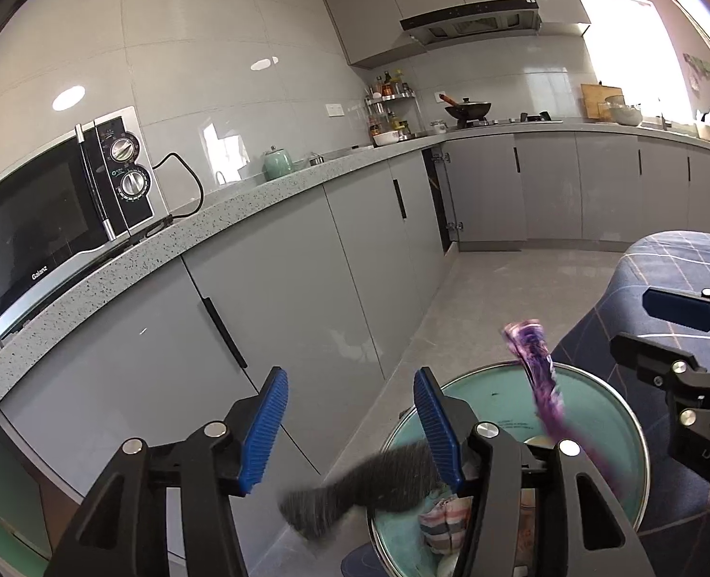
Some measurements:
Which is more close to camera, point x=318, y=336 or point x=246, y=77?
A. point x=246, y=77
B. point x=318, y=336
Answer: B.
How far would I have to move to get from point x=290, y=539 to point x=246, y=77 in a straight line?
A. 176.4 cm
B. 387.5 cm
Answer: A.
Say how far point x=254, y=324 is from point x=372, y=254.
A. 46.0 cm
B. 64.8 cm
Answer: A.
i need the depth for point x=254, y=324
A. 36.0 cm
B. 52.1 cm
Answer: B.
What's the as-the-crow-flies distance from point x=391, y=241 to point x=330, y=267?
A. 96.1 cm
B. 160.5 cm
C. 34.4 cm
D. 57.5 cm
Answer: C.
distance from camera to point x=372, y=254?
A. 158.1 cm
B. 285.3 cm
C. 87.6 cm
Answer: C.
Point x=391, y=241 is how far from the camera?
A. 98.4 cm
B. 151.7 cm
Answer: A.
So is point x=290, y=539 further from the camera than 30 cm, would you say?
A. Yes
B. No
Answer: A.
